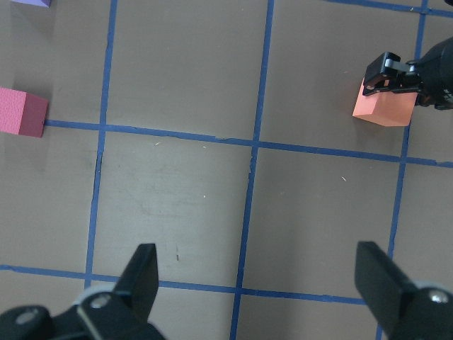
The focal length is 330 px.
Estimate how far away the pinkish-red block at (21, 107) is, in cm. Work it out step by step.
Physical size ≈ 5.9 cm
Opposite edges: (16, 134), (25, 92)
Size in pixels = sqrt((25 - 16)^2 + (134 - 92)^2) = 43 px
Depth = focal length * physical size / size in pixels = 330 * 5.9 / 43 = 45.3 cm
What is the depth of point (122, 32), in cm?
50.8
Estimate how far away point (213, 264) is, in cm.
52.8
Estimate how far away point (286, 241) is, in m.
0.530
